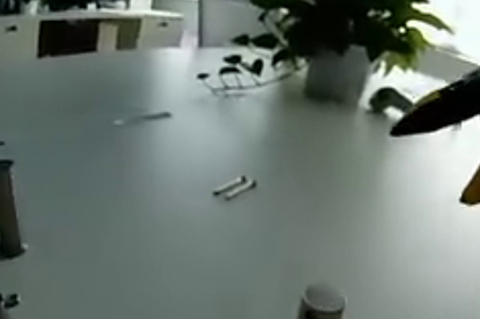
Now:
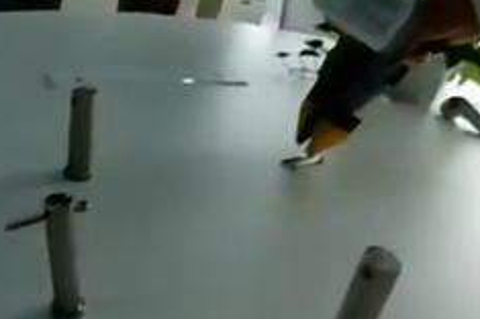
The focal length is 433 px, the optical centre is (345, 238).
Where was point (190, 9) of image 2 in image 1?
[110, 41]
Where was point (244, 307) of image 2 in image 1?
out of view
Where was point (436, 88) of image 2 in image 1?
[362, 83]
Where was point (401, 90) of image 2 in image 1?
[325, 90]
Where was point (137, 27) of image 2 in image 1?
[60, 71]
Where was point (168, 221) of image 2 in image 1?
[108, 283]
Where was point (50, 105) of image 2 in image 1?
out of view
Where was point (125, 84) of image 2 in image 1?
[48, 138]
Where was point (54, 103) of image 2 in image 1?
out of view
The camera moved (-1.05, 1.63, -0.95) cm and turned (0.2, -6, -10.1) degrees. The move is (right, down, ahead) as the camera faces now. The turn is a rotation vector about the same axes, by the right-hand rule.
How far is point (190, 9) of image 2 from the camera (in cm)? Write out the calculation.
In image 1: (110, 41)
Lens distortion: too large to triangulate
Depth by eye ≈ 301.9 cm
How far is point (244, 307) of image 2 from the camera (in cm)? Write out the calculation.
In image 1: out of view, so can't triangulate
Depth by eye ≈ 23.3 cm
